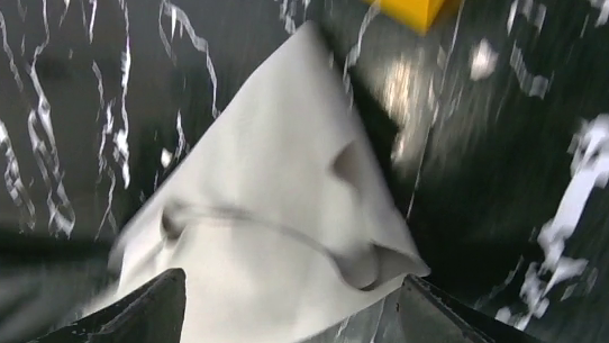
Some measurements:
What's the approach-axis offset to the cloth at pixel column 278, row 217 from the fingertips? around 2.9 cm
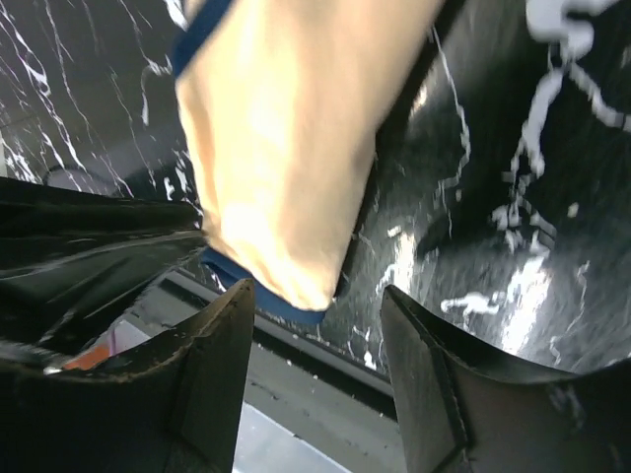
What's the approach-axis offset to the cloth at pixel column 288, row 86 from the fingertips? around 2.4 cm
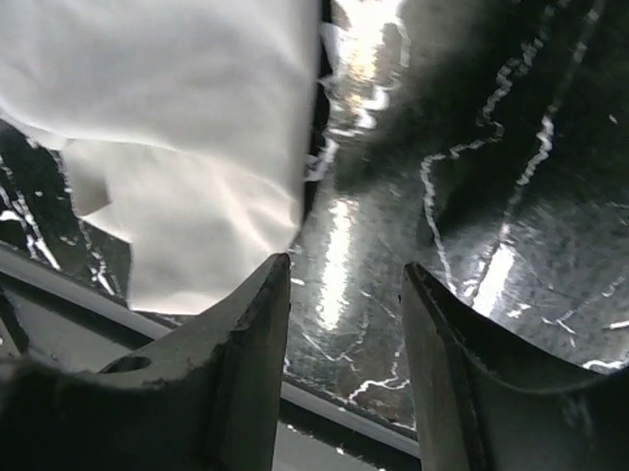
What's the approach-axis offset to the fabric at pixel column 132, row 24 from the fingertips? around 5.2 cm
